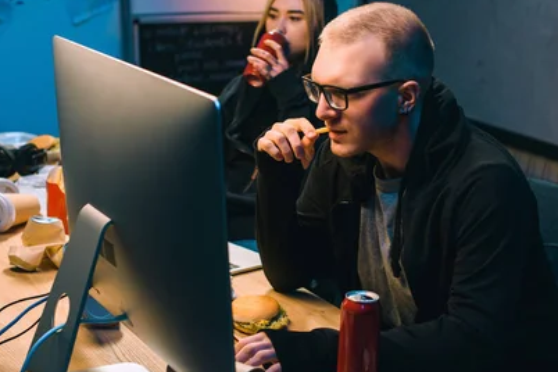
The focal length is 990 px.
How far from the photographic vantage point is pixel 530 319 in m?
1.76

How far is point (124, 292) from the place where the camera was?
54.5 inches

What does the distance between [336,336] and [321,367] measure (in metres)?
0.05

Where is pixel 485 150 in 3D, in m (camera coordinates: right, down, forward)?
(0.36, -0.06, 1.75)

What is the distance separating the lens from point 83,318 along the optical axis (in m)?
1.63

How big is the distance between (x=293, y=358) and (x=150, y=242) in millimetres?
383

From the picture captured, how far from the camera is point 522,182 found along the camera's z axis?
5.62 feet

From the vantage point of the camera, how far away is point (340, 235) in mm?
1983

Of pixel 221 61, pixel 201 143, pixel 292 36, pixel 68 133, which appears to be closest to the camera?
pixel 201 143

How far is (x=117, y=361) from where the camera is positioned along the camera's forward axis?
1.58 meters

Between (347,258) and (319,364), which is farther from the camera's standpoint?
(347,258)

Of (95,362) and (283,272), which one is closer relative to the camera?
(95,362)

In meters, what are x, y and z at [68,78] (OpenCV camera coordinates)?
(-0.32, -0.16, 1.47)

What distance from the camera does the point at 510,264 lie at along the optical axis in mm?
1633

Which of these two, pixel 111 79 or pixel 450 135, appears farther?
pixel 450 135

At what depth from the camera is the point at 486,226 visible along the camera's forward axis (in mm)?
1652

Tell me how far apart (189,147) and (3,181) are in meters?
1.35

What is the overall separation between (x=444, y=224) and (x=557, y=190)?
45cm

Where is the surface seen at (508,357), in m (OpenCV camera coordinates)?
(0.40, 0.30, 1.76)

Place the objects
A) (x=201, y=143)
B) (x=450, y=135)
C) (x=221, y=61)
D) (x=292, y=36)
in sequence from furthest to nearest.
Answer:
(x=221, y=61)
(x=292, y=36)
(x=450, y=135)
(x=201, y=143)

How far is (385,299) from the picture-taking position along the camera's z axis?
1.91 metres

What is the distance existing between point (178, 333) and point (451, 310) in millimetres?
557

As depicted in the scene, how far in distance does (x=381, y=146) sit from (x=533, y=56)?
1.74 m
